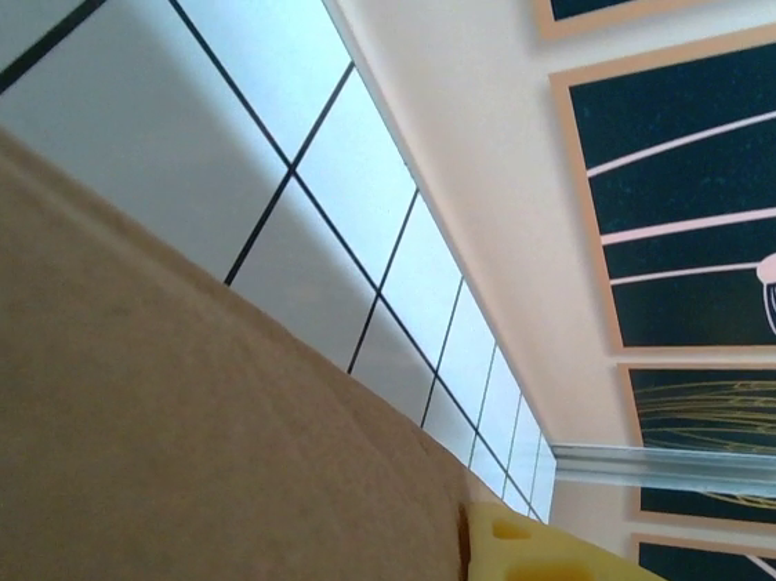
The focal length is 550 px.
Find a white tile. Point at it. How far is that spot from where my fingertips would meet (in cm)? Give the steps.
Where the fingertips would meet: pixel (447, 533), depth ~ 9.4 cm
White tile: pixel (127, 104), depth ~ 19.6 cm
Ahead = object depth - fingertip depth = 19.6 - 9.4 = 10.2 cm
Right of the fingertips ~ -11.4 cm
Down from the fingertips ~ -11.8 cm
Straight-line distance = sqrt(ahead**2 + right**2 + down**2) = sqrt(10.2**2 + (-11.4)**2 + (-11.8)**2) = 19.3 cm
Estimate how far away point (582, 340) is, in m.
0.583
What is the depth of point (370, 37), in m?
0.343
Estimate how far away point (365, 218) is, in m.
0.336
